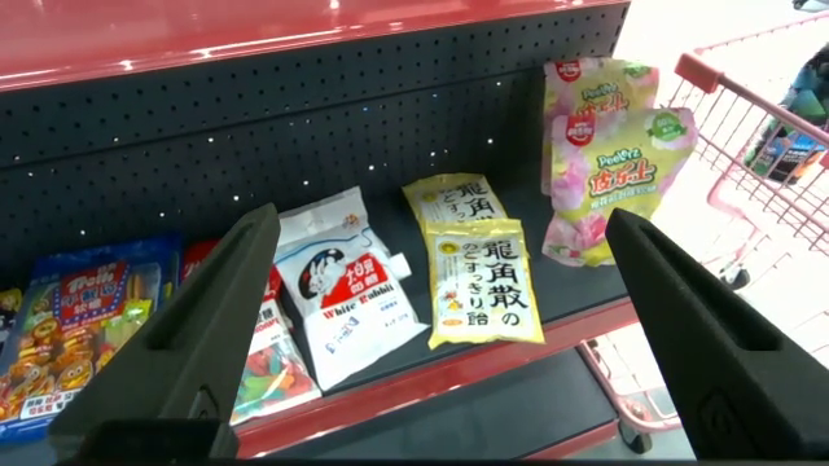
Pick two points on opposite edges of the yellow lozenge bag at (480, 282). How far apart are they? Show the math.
Real size ~ 12.3 cm
Edges: (431, 285), (530, 280)
Size in pixels = sqrt((530 - 431)**2 + (285 - 280)**2) = 99 px
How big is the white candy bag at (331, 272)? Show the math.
Real size ~ 21.3 cm
Edges: (300, 208), (375, 360)
Size in pixels = sqrt((375 - 300)**2 + (360 - 208)**2) = 169 px
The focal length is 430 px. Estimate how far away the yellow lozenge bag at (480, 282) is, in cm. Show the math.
Distance = focal length * real size / size in pixels = 430 * 12.3 / 99 = 53.4 cm
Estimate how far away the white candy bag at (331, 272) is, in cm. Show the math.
Distance = focal length * real size / size in pixels = 430 * 21.3 / 169 = 54.2 cm
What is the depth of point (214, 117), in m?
0.50
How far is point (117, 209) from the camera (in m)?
0.53
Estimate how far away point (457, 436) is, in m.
0.79
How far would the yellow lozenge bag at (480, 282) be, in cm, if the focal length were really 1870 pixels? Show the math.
Distance = focal length * real size / size in pixels = 1870 * 12.3 / 99 = 232.3 cm
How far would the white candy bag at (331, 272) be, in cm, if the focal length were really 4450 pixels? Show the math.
Distance = focal length * real size / size in pixels = 4450 * 21.3 / 169 = 560.9 cm
